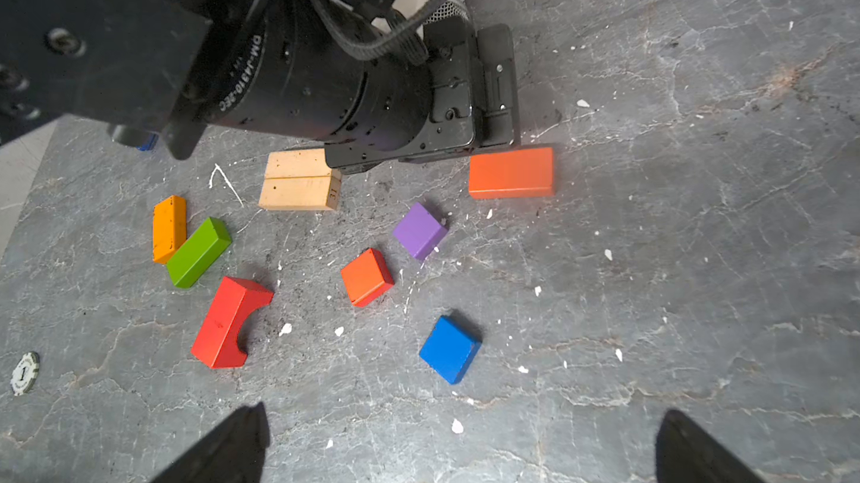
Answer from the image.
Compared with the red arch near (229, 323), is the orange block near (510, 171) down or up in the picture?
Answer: up
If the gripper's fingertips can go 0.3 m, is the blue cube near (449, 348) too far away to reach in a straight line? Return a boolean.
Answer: False
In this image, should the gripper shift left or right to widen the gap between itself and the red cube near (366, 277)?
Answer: right
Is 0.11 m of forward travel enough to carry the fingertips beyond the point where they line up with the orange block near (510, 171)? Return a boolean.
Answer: False
